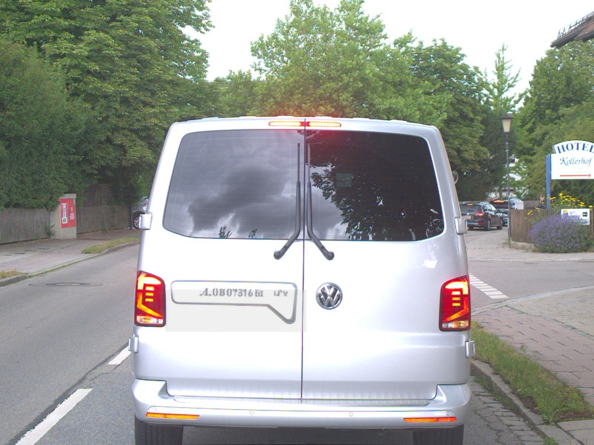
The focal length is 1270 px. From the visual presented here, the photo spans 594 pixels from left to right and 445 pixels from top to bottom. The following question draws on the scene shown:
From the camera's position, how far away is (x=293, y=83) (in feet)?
262

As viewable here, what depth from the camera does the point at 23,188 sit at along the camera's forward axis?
37036 millimetres

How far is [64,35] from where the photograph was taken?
41740mm

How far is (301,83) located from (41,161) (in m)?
40.3

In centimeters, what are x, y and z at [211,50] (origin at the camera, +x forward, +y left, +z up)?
(4761, 319, 640)

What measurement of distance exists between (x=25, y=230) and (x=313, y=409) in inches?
1274

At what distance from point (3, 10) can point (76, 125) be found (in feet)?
16.8

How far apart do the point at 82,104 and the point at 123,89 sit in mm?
3823

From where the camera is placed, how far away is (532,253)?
3289 cm

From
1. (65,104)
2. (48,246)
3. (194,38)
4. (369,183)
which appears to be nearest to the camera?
(369,183)

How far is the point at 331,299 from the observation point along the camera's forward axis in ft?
20.9

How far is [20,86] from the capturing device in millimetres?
32856

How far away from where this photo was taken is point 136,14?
4665 cm

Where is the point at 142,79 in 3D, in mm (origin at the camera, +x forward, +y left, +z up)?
(45233, 5489, 5081)

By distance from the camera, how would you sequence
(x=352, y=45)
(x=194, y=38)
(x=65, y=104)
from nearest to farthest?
1. (x=65, y=104)
2. (x=194, y=38)
3. (x=352, y=45)

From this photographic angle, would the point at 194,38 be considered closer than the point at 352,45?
Yes

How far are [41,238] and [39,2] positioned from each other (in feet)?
29.2

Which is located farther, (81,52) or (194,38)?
(194,38)

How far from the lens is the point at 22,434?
825 cm

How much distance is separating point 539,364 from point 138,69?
36221mm

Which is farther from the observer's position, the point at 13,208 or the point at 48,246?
the point at 48,246

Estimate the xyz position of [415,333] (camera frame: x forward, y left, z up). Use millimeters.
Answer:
(6453, -599, -561)

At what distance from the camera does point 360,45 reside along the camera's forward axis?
76787mm
